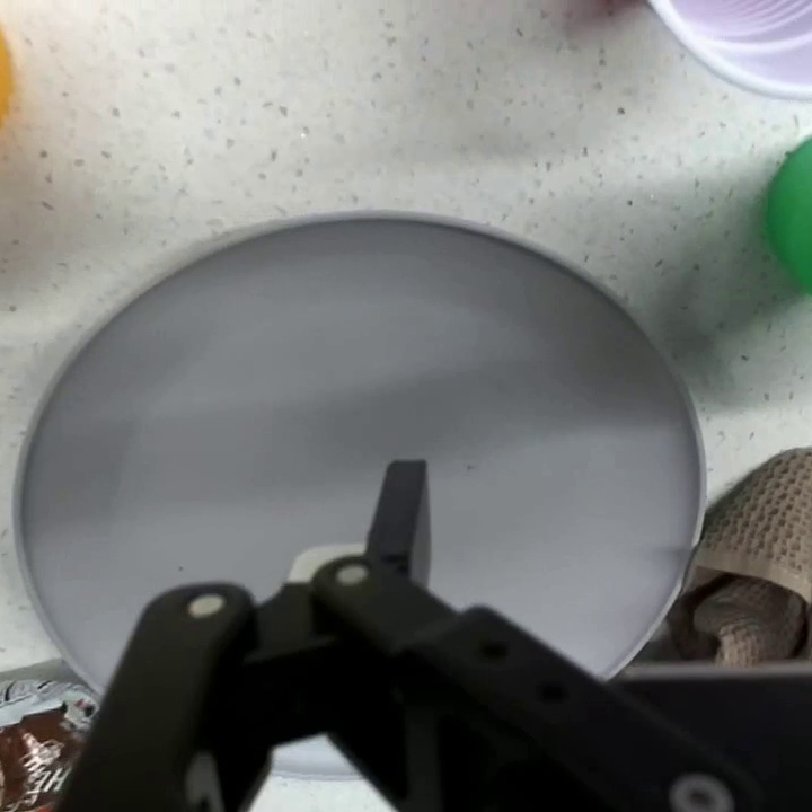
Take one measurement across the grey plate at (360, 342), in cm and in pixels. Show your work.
True size ≈ 24.9 cm
Edge pixels: (23, 457), (698, 439)
Size in the image = √((698 − 23)² + (457 − 439)²) = 675 px
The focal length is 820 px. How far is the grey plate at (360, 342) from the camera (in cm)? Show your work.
Depth = focal length × true size ÷ size in the image = 820 × 24.9 ÷ 675 = 30.2 cm
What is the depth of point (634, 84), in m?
0.276
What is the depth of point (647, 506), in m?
0.349
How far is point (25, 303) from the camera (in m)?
0.276
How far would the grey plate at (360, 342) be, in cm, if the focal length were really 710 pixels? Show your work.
Depth = focal length × true size ÷ size in the image = 710 × 24.9 ÷ 675 = 26.2 cm
